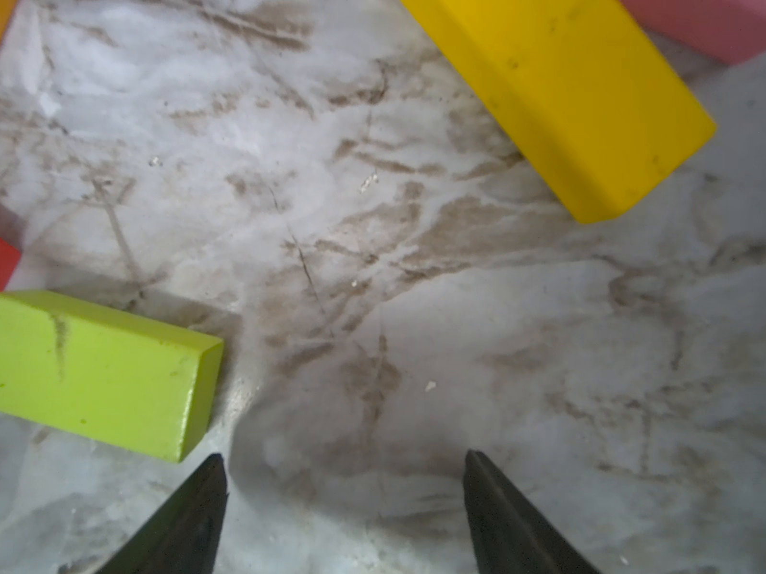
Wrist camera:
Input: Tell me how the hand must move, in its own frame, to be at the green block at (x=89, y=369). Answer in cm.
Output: left by 7.0 / up by 3.1 / forward by 0.5
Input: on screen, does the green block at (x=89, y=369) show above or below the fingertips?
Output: above
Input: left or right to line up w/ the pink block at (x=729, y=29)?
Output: right
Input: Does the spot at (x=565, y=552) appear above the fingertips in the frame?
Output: no
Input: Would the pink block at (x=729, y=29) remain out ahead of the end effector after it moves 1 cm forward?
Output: yes
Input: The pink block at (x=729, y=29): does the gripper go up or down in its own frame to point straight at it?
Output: up
